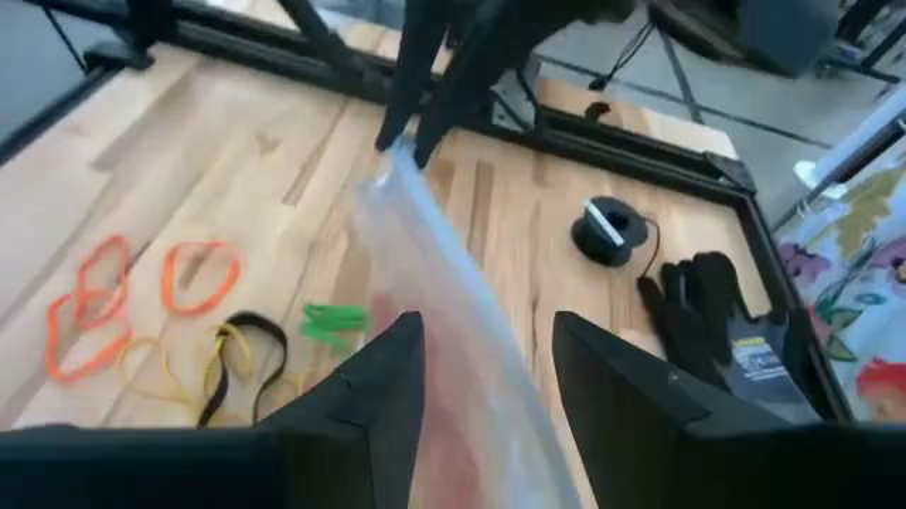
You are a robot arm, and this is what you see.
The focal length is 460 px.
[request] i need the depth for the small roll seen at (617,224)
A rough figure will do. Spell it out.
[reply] Forty-seven centimetres
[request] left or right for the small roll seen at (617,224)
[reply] Right
